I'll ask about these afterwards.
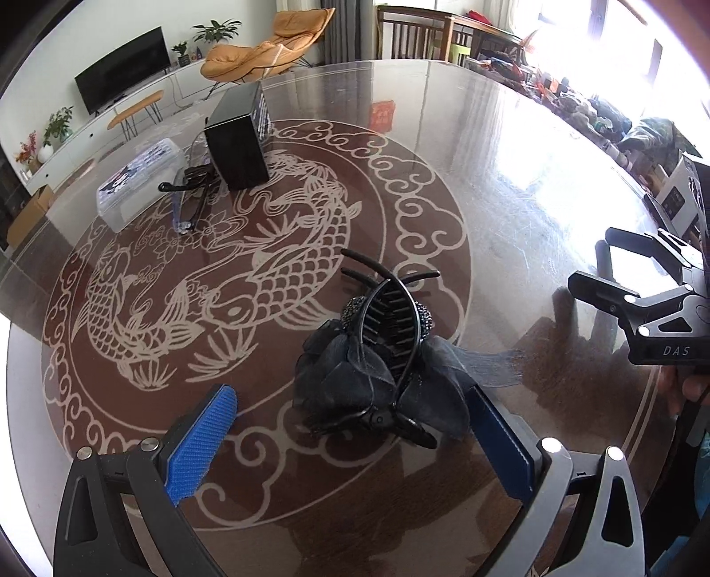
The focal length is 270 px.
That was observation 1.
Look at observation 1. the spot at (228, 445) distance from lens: 103 mm.
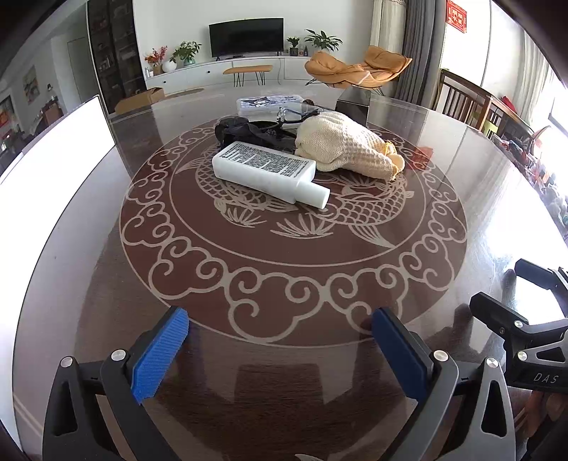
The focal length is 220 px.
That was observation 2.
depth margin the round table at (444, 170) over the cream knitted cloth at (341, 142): 52 mm.
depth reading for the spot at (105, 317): 110 mm.
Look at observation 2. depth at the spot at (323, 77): 1341 mm.
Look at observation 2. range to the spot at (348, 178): 188 mm.
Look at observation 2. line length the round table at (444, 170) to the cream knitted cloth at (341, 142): 175 mm.
